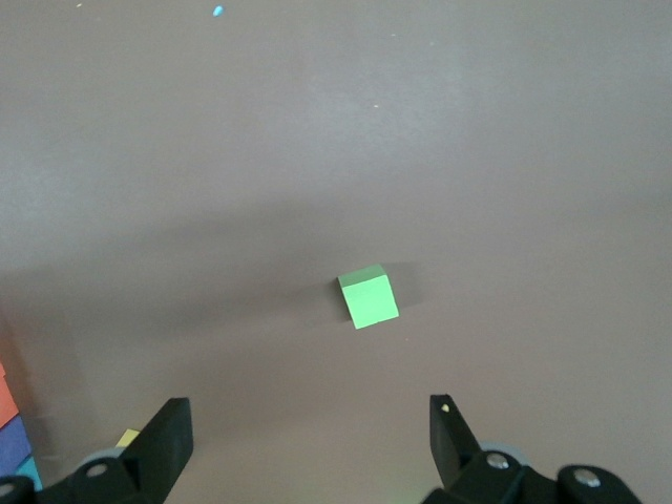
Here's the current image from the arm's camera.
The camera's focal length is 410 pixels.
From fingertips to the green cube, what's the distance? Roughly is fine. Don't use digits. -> thirty-six centimetres
